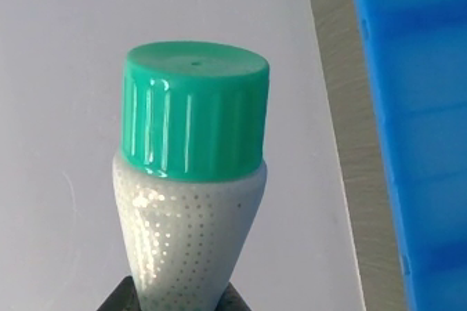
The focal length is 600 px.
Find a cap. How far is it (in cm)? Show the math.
Pixel: (195, 109)
Edge pixels: (122, 108), (265, 114)
Apparent size = √((265 − 122)² + (114 − 108)²) = 143 px
True size ≈ 2.5 cm
Depth = focal length × true size ÷ apparent size = 600 × 2.5 ÷ 143 = 10.5 cm
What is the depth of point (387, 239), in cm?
59.2
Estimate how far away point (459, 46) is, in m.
0.34
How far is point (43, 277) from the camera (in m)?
0.70
